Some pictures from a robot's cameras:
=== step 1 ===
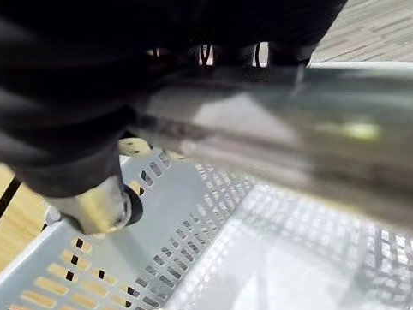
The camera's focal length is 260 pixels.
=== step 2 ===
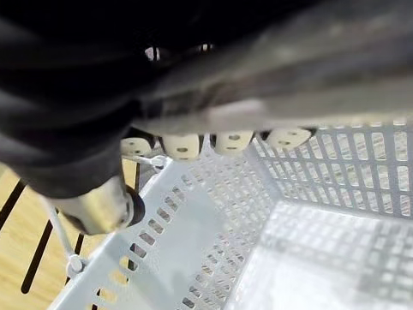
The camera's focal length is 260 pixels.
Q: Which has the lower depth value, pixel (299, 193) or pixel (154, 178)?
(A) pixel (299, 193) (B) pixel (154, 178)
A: (B)
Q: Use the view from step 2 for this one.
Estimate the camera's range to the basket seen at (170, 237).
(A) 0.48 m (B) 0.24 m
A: (B)
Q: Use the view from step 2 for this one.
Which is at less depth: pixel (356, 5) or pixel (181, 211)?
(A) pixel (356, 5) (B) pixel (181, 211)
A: (A)
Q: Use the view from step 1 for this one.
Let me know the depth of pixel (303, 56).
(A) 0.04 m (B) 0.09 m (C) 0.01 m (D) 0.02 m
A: (B)
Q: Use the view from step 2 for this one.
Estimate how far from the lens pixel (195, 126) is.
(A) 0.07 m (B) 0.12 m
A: (A)
